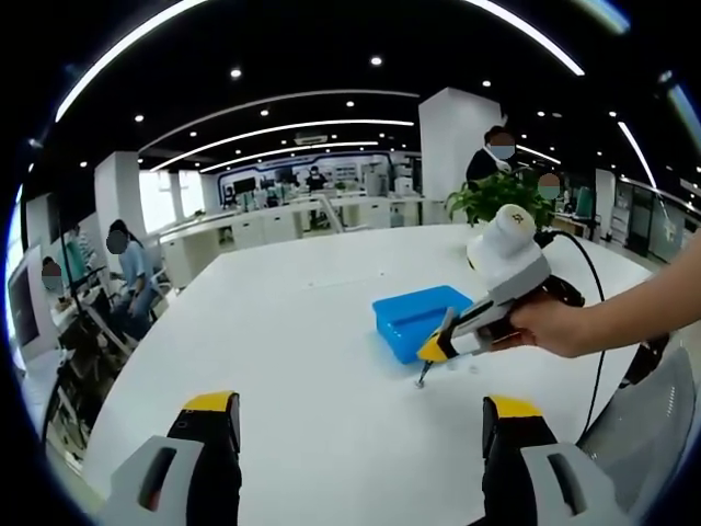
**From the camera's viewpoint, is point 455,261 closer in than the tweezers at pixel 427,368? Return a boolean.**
false

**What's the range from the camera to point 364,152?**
486.5 cm

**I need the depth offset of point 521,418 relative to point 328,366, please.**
-27.4 cm

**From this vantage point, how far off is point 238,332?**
42.8 cm

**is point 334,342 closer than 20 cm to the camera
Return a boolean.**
false

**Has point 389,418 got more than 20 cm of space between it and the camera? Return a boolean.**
true

